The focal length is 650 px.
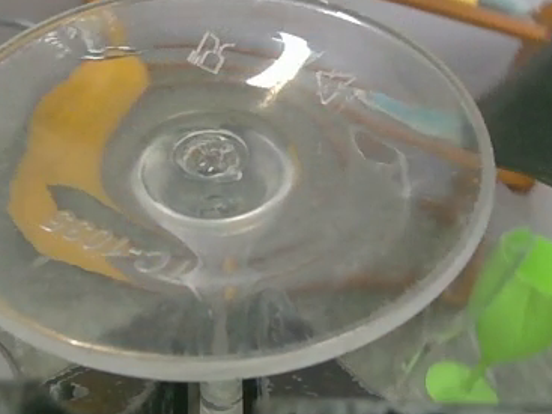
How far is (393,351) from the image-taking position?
64.4 cm

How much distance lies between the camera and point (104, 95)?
0.112 meters

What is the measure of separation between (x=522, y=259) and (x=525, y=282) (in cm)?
4.1

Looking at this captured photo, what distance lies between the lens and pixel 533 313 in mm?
516

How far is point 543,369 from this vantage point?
0.690 m

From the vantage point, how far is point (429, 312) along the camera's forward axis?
0.711m

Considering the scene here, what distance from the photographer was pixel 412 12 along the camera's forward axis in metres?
0.832

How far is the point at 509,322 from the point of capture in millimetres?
532

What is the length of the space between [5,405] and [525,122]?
150 mm

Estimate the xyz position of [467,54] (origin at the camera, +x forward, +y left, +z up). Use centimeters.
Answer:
(80.4, -23.5, 18.8)

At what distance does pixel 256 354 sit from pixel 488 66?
0.777 metres

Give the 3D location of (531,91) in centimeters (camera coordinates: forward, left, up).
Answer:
(16.0, -6.2, 2.8)

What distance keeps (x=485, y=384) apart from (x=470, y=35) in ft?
1.362

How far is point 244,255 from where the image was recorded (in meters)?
0.092

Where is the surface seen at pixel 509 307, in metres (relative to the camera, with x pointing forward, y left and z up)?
(0.525, -0.187, -0.081)

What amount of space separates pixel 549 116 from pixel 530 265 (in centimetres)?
42.2

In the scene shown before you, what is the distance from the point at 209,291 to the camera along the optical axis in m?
0.087
